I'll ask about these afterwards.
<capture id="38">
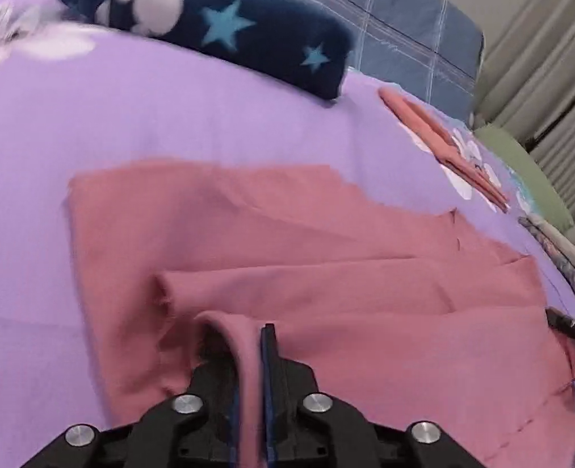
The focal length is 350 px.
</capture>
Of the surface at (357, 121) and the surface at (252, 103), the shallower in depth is the surface at (252, 103).
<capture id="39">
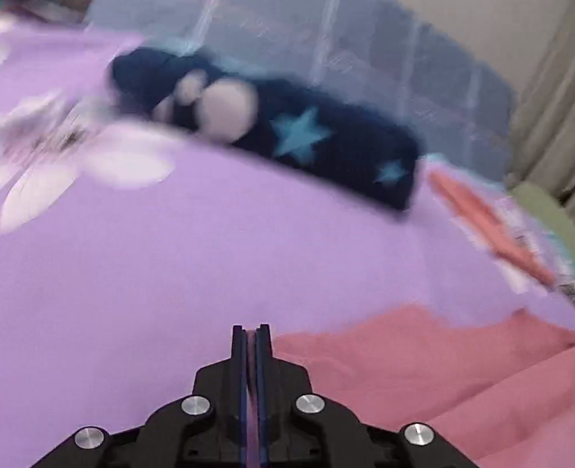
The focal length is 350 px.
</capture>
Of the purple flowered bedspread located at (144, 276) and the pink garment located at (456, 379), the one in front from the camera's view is the purple flowered bedspread.
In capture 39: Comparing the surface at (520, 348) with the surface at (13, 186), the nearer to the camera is the surface at (13, 186).
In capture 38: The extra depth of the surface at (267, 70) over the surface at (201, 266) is 186 millimetres.
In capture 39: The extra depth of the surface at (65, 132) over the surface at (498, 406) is 75 millimetres.
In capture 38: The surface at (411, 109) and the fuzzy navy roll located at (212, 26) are 459 millimetres apart.
